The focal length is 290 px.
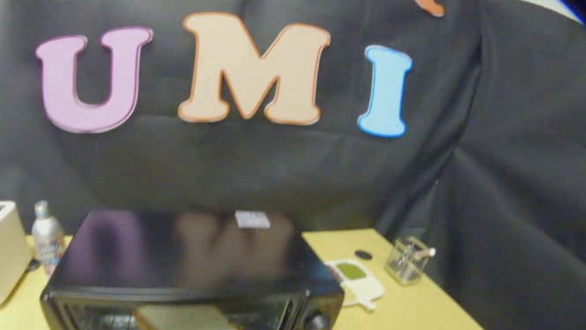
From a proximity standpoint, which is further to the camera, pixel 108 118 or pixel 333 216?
pixel 333 216

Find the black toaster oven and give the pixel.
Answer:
[189,255]

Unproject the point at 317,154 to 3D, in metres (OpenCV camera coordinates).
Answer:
(0.066, -0.034, 0.773)

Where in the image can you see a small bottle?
[49,233]

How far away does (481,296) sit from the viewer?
78.8 cm

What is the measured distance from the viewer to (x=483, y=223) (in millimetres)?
849

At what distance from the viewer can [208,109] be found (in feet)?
2.107

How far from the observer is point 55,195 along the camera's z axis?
0.560 m

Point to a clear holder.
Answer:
[407, 259]

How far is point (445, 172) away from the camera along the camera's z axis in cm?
101.1

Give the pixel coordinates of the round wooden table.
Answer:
(427, 326)

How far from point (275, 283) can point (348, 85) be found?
2.072 feet

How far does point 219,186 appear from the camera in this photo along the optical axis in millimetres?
706

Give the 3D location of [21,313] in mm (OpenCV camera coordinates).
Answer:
(-469, 271, 267)

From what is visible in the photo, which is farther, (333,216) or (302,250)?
(333,216)

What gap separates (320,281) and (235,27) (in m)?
0.622

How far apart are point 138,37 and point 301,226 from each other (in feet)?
2.367

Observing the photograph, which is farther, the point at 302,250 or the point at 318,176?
the point at 318,176

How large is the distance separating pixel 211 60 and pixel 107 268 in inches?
21.51

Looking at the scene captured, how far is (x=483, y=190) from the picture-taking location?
871mm

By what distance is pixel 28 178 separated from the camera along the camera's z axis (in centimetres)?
51.9
